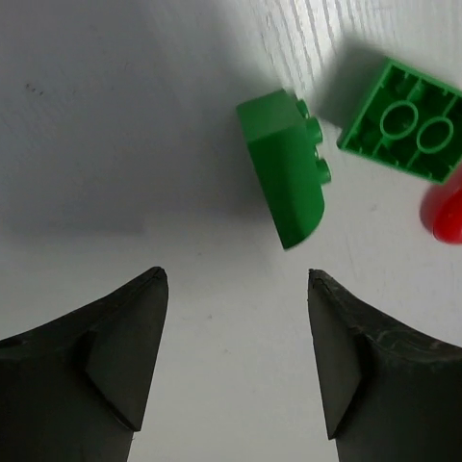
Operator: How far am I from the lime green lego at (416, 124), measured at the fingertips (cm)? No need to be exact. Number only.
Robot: 9
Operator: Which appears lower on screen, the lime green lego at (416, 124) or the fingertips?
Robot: the fingertips
